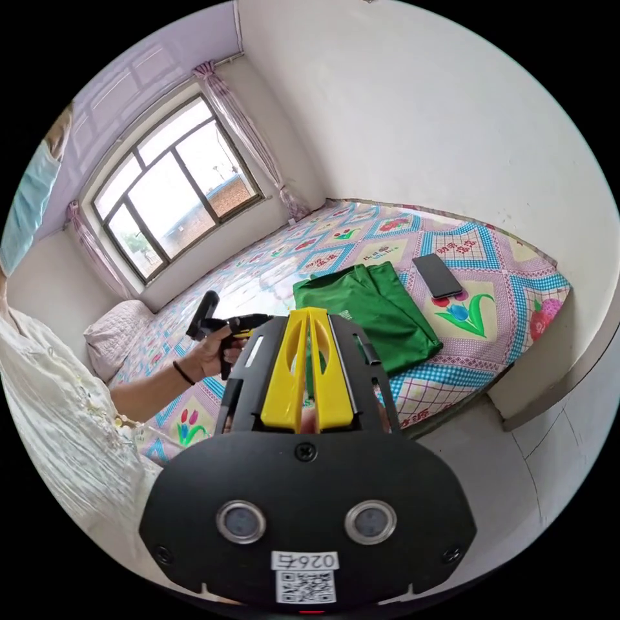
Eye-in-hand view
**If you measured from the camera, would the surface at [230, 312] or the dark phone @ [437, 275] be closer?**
The dark phone @ [437, 275]

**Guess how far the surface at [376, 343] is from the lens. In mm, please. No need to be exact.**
371 mm

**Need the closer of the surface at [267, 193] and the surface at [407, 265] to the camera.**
The surface at [407, 265]

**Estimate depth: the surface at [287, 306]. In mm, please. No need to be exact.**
649 mm

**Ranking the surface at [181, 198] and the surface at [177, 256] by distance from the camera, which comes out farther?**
The surface at [177, 256]

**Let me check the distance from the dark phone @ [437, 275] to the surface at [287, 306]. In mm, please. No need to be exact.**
495 mm

